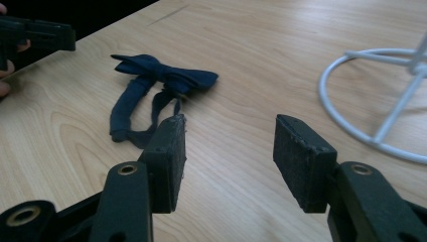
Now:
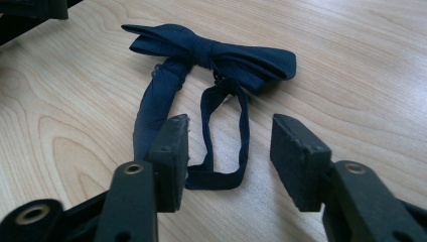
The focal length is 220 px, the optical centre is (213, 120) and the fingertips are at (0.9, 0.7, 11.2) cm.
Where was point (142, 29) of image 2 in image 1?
[123, 58]
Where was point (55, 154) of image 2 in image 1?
[61, 134]
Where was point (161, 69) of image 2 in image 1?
[133, 82]
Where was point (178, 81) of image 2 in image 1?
[144, 90]
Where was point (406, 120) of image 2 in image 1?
[271, 112]
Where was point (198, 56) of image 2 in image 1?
[157, 75]
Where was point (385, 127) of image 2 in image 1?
[259, 116]
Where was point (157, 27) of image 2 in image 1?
[133, 57]
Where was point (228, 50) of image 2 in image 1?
[171, 71]
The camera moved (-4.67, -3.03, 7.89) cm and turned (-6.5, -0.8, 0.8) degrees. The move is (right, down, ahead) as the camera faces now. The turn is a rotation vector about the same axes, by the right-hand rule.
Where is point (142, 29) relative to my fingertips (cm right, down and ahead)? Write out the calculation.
Match in image 1: (123, 58)
Lens distortion: small
With the camera's turn undone = (123, 58) rotated by (6.5, 0.8, -0.8) degrees = (122, 32)
Shift in x = 122 - 142 = -20 px
Pixels from centre = 122 - 213 = -91 px
Depth = (focal length * move right - pixels from centre * move ahead) / shift = (220 * (-4.67) - (-91) * 7.89) / (-20) = (-1027.4 - (-717.99)) / (-20) = -309.41 / (-20) = 15.5 cm
Right of the camera = (x - centre x) * depth / focal length = (142 - 213) * 15.5 / 220 = -5.0 cm
Down from the camera = (y - centre y) * depth / focal length = (29 - 120) * 15.5 / 220 = -6.4 cm
From the fingertips = (right, down, depth) - fingertips = (-5.0, -6.4, 15.5) - (0.9, 0.7, 11.2) = (-5.9, -7.1, 4.3) cm
Between the fingers? no
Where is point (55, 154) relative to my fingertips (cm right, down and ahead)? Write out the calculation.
Match in image 1: (61, 134)
Lens distortion: small
With the camera's turn undone = (61, 134) rotated by (6.5, 0.8, -0.8) degrees = (66, 111)
Shift in y = 111 - 154 = -43 px
Pixels from centre = 111 - 120 = -9 px
Depth = (focal length * move down - pixels from centre * move ahead) / shift = (220 * (-3.03) - (-9) * 7.89) / (-43) = (-666.6 - (-71.01)) / (-43) = -595.59 / (-43) = 13.9 cm
Right of the camera = (x - centre x) * depth / focal length = (55 - 213) * 13.9 / 220 = -10.0 cm
Down from the camera = (y - centre y) * depth / focal length = (154 - 120) * 13.9 / 220 = 2.1 cm
From the fingertips = (right, down, depth) - fingertips = (-10.0, 2.1, 13.9) - (0.9, 0.7, 11.2) = (-10.9, 1.4, 2.7) cm
Between the fingers? no
